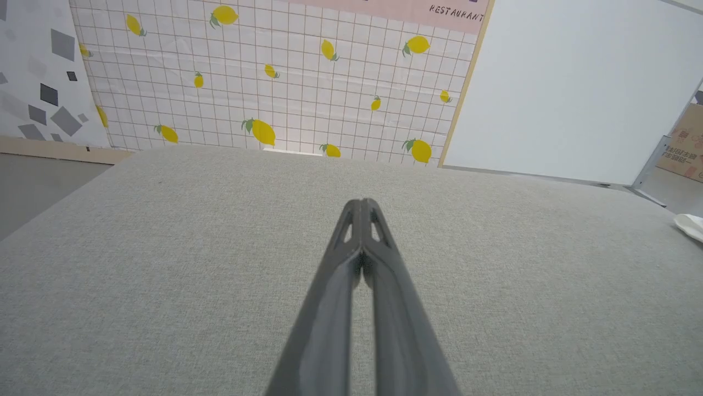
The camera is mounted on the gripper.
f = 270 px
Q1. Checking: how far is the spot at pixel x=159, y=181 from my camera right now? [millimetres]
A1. 376 millimetres.

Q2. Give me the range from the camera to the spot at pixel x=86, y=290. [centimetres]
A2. 22.2 centimetres.

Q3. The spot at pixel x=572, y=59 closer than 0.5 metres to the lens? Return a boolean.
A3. False

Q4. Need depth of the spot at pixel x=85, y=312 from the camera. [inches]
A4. 8.1 inches.

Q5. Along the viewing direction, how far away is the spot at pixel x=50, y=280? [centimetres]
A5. 22.5 centimetres.

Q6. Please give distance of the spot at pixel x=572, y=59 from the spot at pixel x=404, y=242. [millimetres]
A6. 1245 millimetres.

